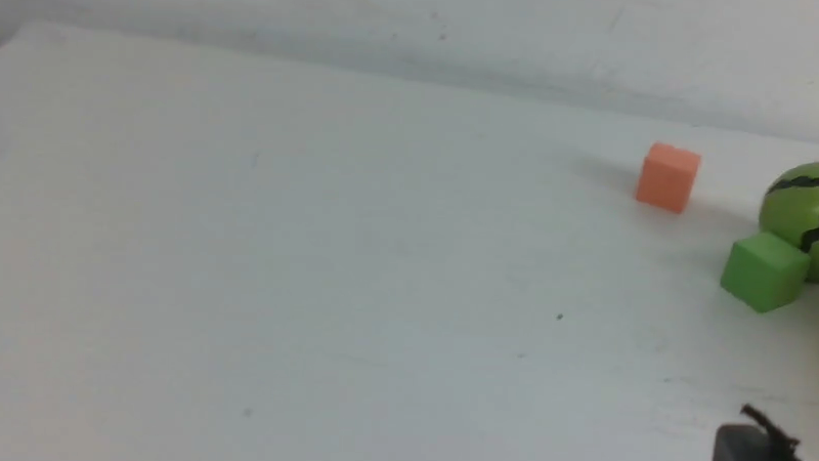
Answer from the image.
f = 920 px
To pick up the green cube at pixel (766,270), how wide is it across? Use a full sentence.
Width-wise, the green cube at pixel (766,270) comes in at 4.7 centimetres.
